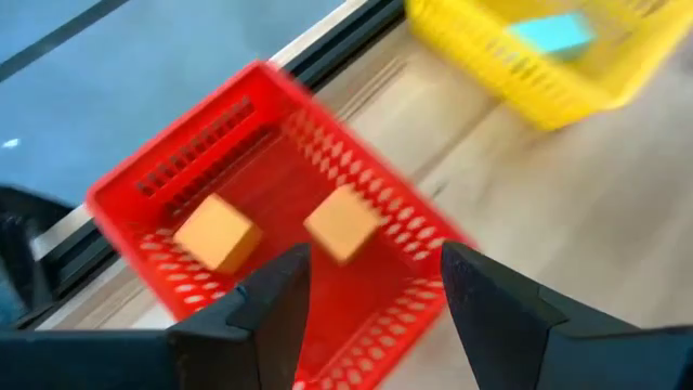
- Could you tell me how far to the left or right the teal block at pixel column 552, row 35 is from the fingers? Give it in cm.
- right by 12.8 cm
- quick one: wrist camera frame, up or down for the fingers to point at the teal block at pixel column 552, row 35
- up
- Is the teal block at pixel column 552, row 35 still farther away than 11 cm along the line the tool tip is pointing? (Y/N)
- Y
